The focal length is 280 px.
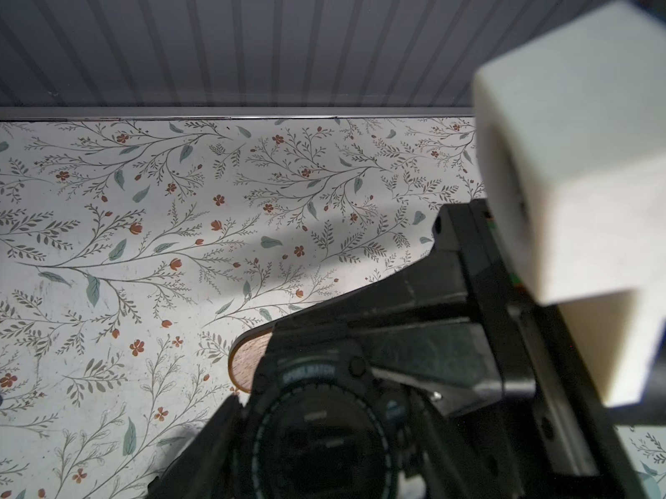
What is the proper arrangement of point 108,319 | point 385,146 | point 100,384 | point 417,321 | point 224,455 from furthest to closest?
point 385,146 > point 108,319 > point 100,384 > point 417,321 > point 224,455

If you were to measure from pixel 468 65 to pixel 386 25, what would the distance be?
8.02 inches

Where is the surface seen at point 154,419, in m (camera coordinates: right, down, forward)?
(-0.205, 0.182, 0.309)

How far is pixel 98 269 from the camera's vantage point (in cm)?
34.5

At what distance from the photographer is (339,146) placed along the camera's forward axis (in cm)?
49.9

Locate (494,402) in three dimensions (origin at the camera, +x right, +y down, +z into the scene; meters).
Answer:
(0.046, 0.041, 0.082)

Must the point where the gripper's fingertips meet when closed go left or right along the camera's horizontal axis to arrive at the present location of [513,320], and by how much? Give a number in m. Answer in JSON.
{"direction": "right", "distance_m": 0.059}

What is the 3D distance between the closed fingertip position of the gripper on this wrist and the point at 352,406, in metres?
0.026

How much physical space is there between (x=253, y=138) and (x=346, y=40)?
8.01 inches

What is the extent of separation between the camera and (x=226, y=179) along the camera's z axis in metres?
0.427

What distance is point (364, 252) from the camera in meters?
0.441

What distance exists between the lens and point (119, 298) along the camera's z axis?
34.0 cm

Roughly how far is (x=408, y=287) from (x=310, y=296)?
31.0 cm

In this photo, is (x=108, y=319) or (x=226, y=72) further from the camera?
(x=226, y=72)

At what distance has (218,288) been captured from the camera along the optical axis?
37.2 cm

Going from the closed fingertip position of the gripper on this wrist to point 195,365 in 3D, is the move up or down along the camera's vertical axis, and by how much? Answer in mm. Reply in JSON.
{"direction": "down", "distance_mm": 84}

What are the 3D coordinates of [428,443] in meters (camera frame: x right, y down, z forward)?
(0.023, 0.044, 0.069)

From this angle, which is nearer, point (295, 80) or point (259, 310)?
point (259, 310)

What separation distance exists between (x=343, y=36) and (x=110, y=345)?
0.511 m

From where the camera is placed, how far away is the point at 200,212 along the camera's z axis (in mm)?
400

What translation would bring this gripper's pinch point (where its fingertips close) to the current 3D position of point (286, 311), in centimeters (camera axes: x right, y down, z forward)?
(-6.1, 3.0, 28.9)

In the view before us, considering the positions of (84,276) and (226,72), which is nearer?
(84,276)

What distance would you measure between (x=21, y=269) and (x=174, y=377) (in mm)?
227

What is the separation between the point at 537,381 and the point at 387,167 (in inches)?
18.18

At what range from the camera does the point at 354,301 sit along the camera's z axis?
9.9 centimetres

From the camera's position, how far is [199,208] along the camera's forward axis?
15.84 inches

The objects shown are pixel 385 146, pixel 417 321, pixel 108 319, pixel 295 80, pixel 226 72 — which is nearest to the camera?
pixel 417 321
